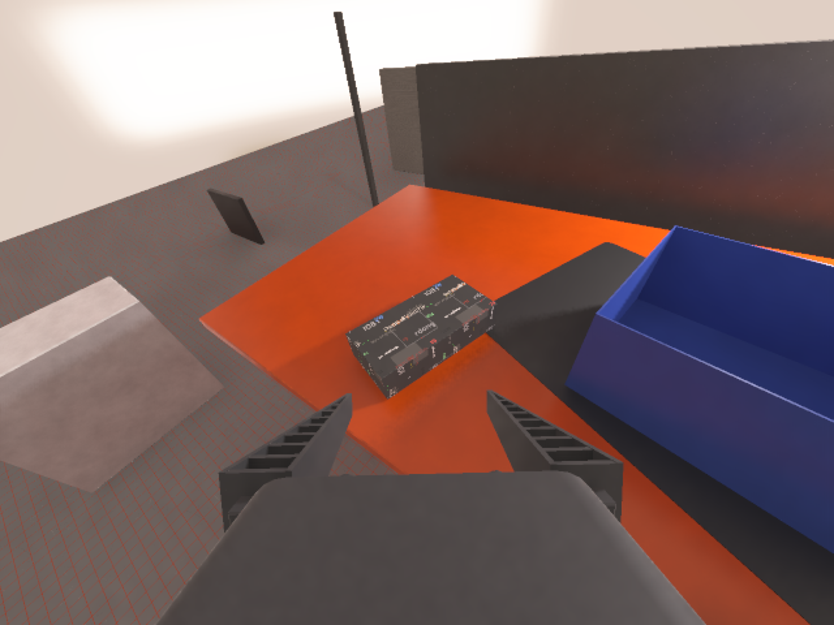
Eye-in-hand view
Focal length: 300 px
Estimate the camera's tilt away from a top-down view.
46°
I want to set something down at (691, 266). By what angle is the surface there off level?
90°
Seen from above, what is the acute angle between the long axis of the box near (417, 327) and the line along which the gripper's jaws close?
35°
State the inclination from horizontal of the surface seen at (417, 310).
0°
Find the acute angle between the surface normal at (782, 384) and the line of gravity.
0°
